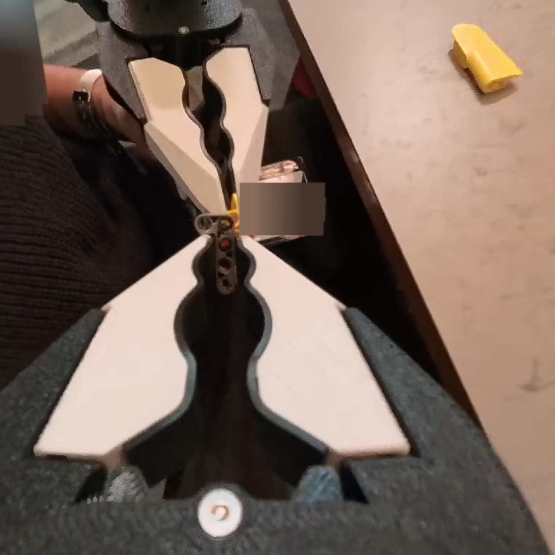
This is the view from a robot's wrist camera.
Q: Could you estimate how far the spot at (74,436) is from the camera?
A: 0.062 metres
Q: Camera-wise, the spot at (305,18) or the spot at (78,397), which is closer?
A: The spot at (78,397)
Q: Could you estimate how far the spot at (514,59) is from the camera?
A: 0.183 metres
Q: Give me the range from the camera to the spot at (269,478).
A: 0.237 metres
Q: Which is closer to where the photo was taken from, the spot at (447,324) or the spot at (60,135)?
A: The spot at (447,324)
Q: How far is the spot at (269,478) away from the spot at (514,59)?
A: 0.254 metres
